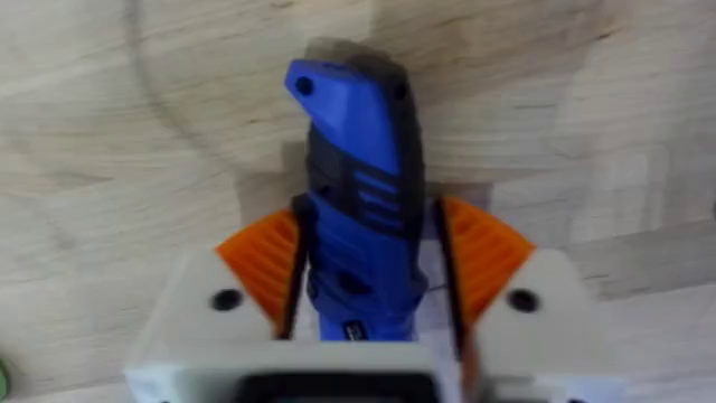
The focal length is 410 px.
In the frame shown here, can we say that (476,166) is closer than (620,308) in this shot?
Yes

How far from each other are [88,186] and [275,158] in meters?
0.096

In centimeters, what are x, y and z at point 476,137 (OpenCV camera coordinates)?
(5.2, -2.7, 18.7)

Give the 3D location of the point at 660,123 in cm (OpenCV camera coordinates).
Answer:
(13.3, -3.2, 18.3)

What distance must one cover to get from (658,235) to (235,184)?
218 mm

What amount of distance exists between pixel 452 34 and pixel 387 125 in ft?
0.170

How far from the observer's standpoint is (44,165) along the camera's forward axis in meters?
0.197

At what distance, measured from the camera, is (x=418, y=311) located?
239mm

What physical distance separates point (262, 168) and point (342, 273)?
0.209 ft

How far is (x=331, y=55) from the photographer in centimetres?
17.0

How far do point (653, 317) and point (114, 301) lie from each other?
317 mm

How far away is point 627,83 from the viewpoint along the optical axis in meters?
0.175

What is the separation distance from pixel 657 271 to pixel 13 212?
0.343m

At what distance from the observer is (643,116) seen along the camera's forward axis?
0.595ft

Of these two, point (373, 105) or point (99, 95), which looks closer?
point (373, 105)

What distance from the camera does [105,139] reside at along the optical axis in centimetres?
19.0

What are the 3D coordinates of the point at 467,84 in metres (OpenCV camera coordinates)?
(0.045, -0.048, 0.176)

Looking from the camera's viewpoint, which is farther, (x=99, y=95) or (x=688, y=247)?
(x=688, y=247)

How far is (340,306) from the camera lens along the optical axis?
20.0 centimetres

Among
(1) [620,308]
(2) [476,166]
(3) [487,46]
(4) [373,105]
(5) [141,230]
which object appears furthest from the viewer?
(1) [620,308]

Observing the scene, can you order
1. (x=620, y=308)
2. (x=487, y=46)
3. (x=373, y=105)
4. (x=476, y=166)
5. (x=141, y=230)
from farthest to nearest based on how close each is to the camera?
1. (x=620, y=308)
2. (x=141, y=230)
3. (x=476, y=166)
4. (x=487, y=46)
5. (x=373, y=105)

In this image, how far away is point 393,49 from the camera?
0.555 feet

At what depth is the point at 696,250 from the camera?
0.708 ft
